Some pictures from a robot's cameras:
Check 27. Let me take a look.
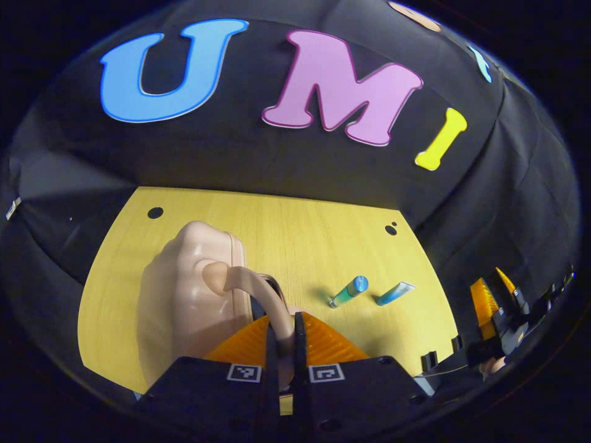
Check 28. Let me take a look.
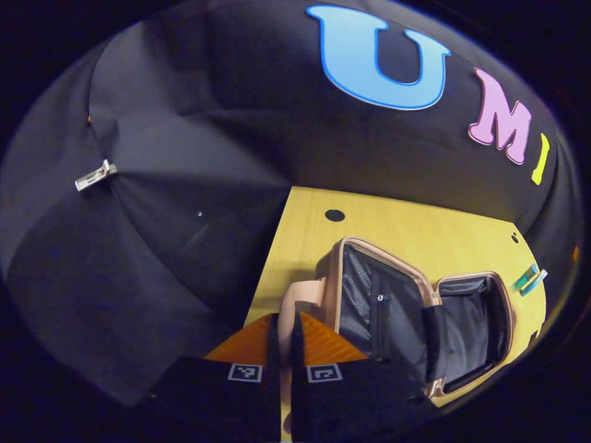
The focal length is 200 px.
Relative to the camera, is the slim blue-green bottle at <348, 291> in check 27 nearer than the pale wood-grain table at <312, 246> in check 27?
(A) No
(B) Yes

(B) Yes

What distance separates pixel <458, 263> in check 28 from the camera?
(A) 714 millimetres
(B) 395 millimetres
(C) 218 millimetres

(B) 395 millimetres

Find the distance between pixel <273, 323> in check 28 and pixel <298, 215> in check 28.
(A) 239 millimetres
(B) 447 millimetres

(B) 447 millimetres

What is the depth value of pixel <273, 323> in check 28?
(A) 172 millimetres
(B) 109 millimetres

(B) 109 millimetres

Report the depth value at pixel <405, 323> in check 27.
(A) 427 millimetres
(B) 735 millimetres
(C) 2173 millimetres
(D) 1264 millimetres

(A) 427 millimetres

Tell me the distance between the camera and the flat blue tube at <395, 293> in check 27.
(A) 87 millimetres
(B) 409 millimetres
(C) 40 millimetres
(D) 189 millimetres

(B) 409 millimetres

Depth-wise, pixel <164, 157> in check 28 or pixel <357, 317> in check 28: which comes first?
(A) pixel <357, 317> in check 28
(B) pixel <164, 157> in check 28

(A) pixel <357, 317> in check 28

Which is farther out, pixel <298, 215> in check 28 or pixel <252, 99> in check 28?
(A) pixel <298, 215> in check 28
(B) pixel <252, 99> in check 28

(A) pixel <298, 215> in check 28

